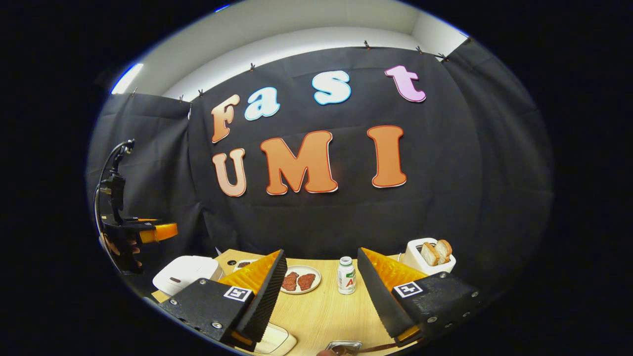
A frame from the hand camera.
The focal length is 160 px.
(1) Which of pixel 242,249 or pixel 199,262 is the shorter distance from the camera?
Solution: Pixel 199,262.
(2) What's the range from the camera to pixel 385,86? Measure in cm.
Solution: 63.9 cm.
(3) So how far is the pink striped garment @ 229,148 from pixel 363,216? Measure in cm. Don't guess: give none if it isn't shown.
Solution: none
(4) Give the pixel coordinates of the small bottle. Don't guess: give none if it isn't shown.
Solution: 347,275
